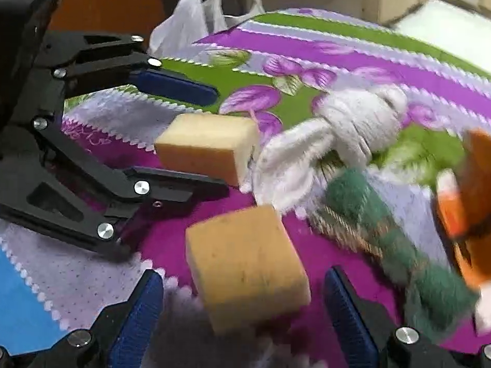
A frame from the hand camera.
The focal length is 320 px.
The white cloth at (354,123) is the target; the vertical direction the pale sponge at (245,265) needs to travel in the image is up.
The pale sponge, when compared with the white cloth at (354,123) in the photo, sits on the left.
